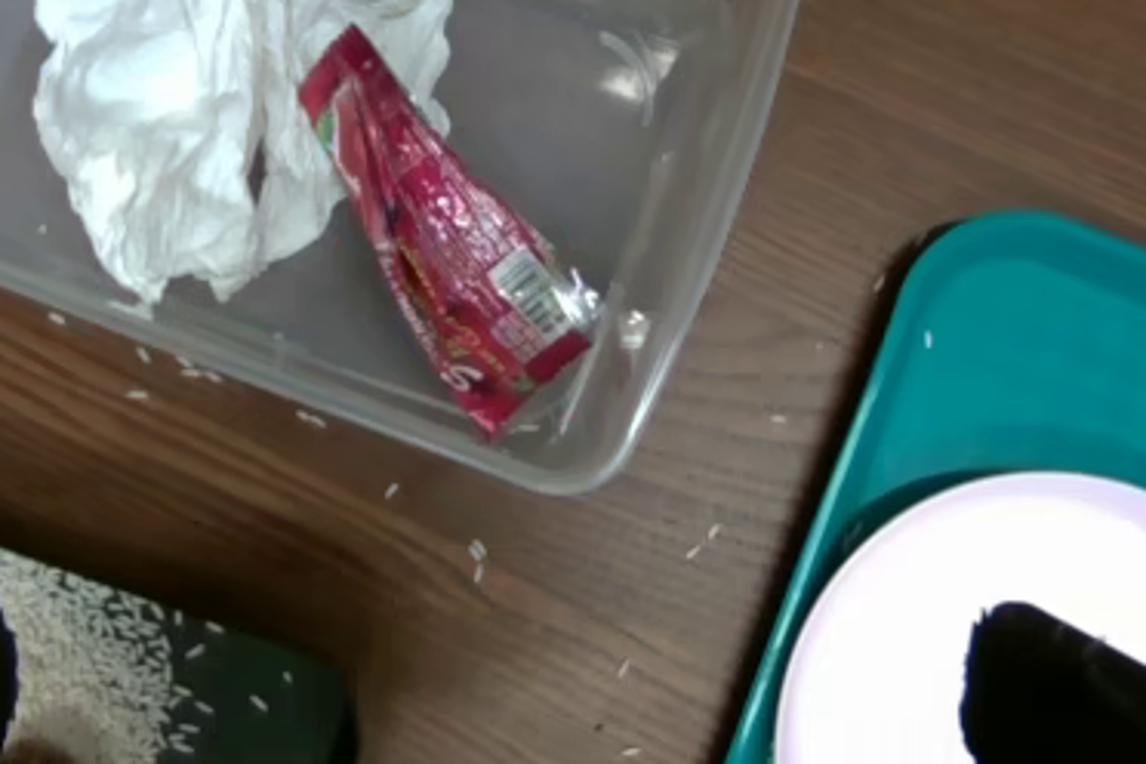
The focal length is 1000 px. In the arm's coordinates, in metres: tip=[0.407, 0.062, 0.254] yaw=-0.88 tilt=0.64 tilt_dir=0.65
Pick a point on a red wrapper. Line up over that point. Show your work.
Red wrapper: at (494, 306)
Going straight down, the gripper lands at: (470, 524)
Offset right in the image ~ 0.008 m
Offset up in the image ~ 0.074 m
Image right, in the arm's axes = (cos(yaw), sin(yaw)) = (cos(-0.88), sin(-0.88)) = (0.637, -0.771)
Image up, in the arm's axes = (-sin(yaw), cos(yaw)) = (0.771, 0.637)
Move = offset right * image right + offset up * image up = 0.008 * (0.637, -0.771) + 0.074 * (0.771, 0.637) = (0.062, 0.041) m
New position = tip + move = (0.407, 0.062) + (0.062, 0.041) = (0.469, 0.103) m
Distance to move = sqrt(0.062**2 + 0.041**2) = 0.074 m
Lined up before moving (within 0.02 m)? 0.074 >= 0.02, so no
